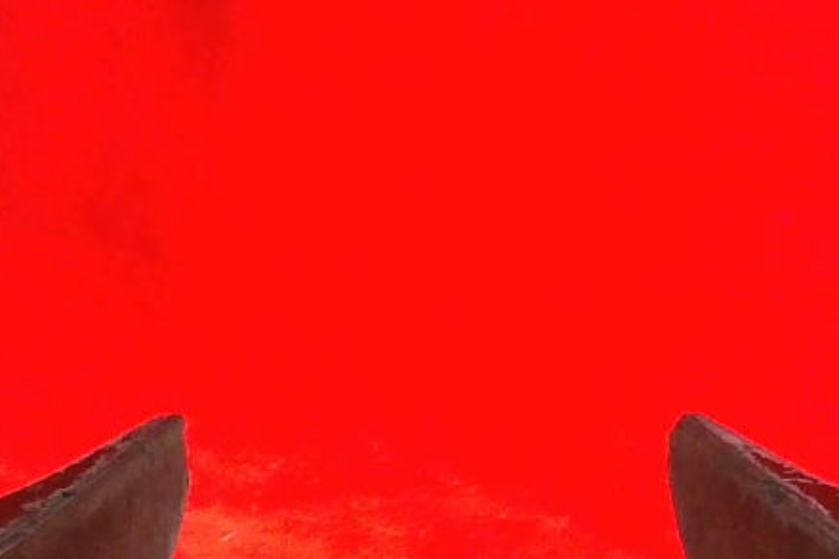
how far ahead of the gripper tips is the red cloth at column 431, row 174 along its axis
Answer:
3.9 cm.
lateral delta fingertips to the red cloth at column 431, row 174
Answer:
Right: 0.1 cm.
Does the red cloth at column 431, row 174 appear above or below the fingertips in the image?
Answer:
Above.
